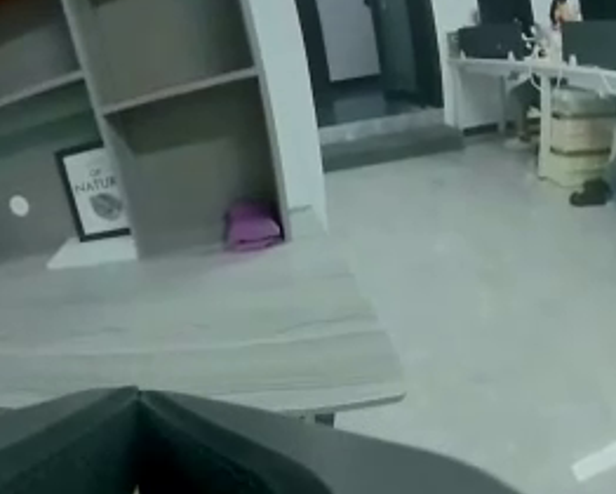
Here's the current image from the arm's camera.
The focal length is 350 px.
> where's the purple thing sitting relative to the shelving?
The purple folded item is in the bottom right corner of the shelving unit, next to its side panel.
> What's the z-distance of the spot at pixel x=262, y=154 from the camera? (Unit: mm) Roughly is fine.
656mm.
> What depth does the camera see the spot at pixel x=34, y=38 at? (Unit: mm) Roughly is fine.
445mm.
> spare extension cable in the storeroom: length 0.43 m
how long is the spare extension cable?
0.43 m
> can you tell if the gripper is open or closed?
can't tell from this view
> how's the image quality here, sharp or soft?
soft and a bit blurry
> what depth is the desk at x=114, y=316 at
(Unit: mm) Roughly is fine.
439mm.
